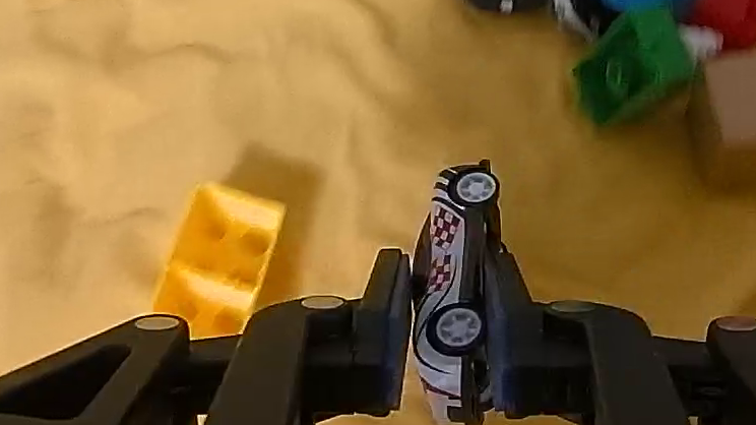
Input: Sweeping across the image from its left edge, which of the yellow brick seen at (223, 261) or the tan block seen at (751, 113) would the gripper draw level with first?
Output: the yellow brick
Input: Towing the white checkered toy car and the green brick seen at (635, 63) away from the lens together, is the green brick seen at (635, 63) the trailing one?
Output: no
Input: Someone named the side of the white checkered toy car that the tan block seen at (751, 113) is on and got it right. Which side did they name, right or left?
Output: right
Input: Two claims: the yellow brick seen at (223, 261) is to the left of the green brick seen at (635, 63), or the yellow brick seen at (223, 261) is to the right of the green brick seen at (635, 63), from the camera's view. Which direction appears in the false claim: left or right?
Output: right
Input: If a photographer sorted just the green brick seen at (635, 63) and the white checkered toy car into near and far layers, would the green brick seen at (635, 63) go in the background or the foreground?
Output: the background
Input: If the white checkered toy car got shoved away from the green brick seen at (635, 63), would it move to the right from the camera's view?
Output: no
